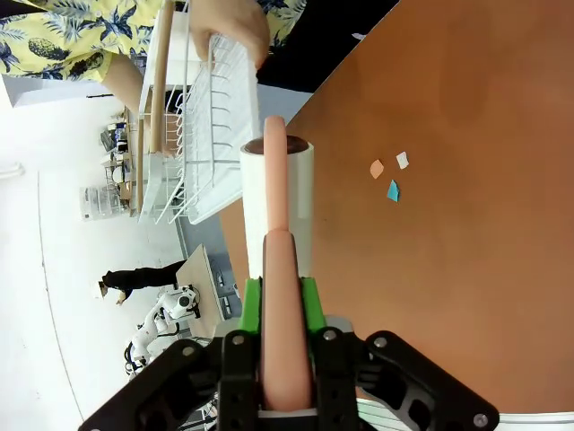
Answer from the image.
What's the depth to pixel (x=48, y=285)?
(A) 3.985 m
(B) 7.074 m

A

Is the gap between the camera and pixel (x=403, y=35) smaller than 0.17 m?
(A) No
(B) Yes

A

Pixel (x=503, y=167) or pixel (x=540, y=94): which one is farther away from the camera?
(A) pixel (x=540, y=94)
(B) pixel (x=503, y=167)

B

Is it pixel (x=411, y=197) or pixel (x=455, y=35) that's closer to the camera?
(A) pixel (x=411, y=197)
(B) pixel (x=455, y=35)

B

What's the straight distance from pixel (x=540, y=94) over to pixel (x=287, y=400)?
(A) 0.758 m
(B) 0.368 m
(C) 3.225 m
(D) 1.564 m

B

